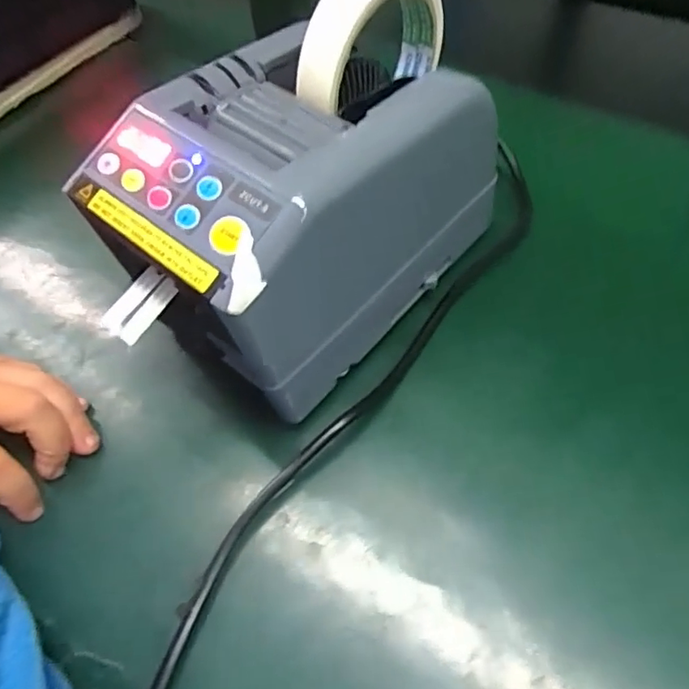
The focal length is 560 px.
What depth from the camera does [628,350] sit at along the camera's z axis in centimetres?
54.4

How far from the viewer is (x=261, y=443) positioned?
0.304 meters

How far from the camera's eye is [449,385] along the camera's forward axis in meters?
0.640

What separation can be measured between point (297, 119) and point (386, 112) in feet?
0.130

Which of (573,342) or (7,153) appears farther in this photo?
(573,342)

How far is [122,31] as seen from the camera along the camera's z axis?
55.1 centimetres

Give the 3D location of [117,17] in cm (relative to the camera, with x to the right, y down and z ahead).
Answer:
(-22.2, -32.0, 54.4)

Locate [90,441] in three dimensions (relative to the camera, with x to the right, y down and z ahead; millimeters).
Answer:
(-136, 52, 297)

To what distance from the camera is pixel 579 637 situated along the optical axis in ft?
1.816

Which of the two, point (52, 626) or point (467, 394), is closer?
point (52, 626)

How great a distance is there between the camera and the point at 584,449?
587mm

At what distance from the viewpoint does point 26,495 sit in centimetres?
27.4

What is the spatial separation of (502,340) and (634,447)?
6.58 inches

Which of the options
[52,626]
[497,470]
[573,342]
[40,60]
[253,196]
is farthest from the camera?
[497,470]

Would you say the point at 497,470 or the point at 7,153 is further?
the point at 497,470

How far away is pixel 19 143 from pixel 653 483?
682 mm

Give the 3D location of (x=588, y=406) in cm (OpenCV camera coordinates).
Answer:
(25.4, 6.5, 57.9)

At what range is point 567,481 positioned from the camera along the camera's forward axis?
598 millimetres

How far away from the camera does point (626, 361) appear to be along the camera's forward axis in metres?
0.548

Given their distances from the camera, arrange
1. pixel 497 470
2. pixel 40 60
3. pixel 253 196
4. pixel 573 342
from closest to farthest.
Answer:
pixel 253 196 < pixel 40 60 < pixel 573 342 < pixel 497 470

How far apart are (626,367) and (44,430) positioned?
0.509 metres

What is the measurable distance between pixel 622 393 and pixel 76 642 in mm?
512

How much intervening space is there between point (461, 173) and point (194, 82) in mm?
138
